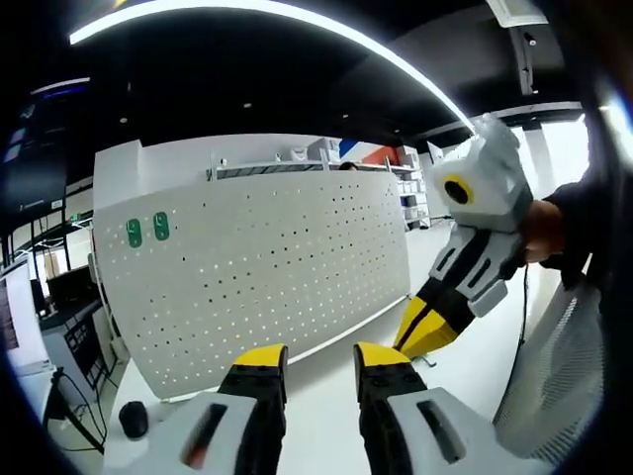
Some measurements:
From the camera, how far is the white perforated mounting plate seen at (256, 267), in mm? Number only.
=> 347
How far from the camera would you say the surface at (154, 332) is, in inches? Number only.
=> 9.6
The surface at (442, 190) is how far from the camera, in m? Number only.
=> 0.140
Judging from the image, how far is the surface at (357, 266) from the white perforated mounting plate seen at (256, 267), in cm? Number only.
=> 23.1
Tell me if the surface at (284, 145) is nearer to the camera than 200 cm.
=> No
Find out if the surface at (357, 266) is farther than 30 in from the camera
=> No
